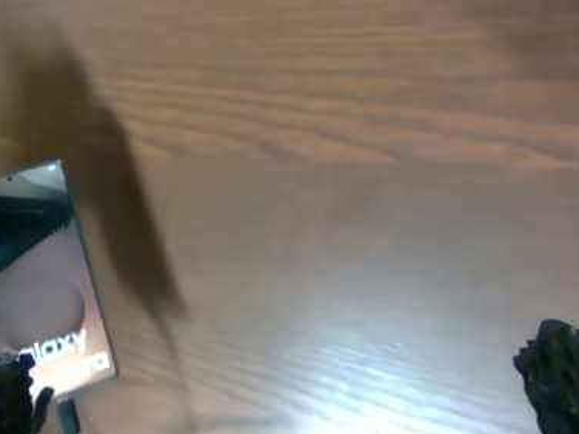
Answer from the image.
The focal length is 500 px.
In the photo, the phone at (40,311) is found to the left of the gripper.
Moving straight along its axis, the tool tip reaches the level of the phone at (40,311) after 8.3 in.
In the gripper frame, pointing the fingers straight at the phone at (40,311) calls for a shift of 6.1 in left and 5.7 in down.
